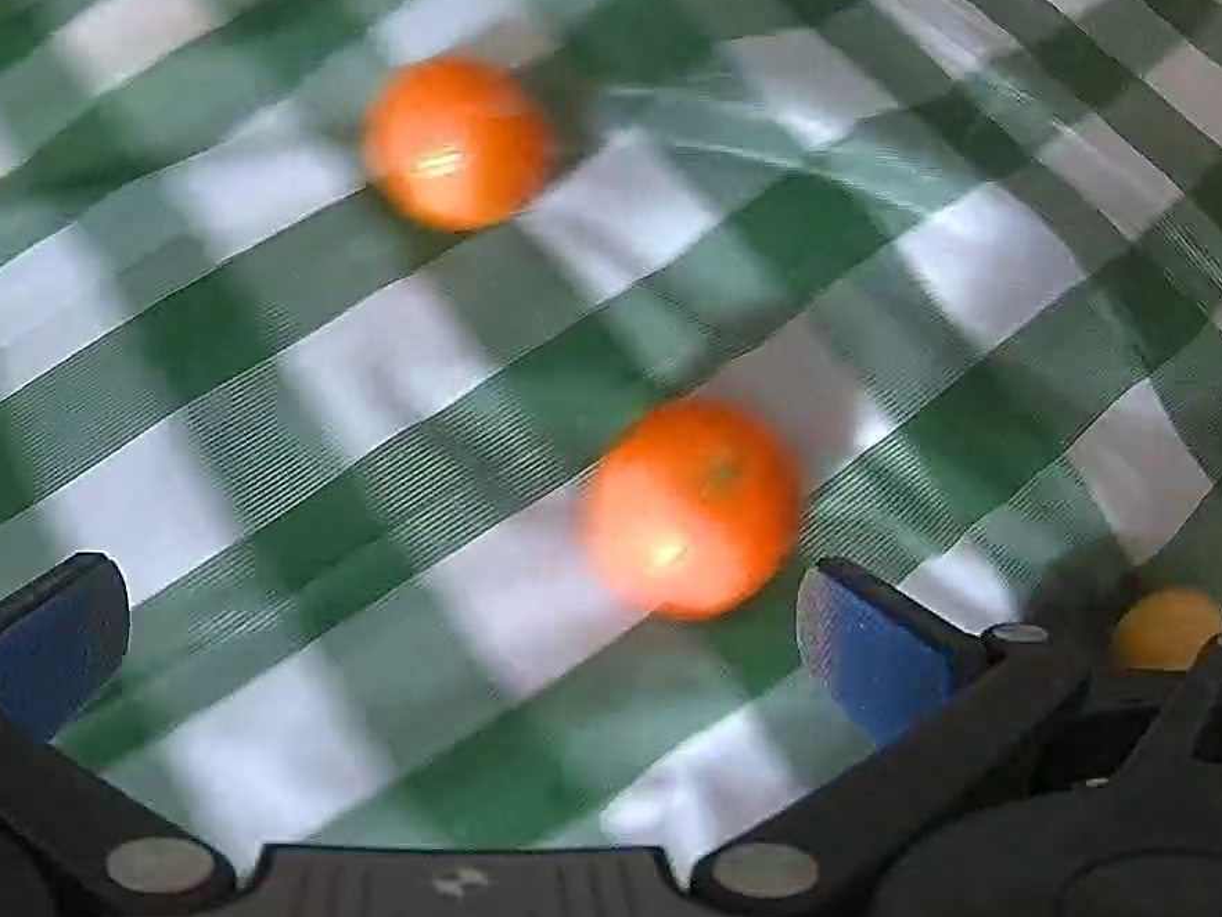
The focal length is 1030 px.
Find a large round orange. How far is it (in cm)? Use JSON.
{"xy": [694, 502], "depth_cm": 16.9}
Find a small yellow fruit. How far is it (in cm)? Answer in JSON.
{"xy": [1164, 633], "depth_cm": 15.3}
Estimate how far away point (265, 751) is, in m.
0.177
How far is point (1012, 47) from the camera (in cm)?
23.4
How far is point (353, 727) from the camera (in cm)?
17.8
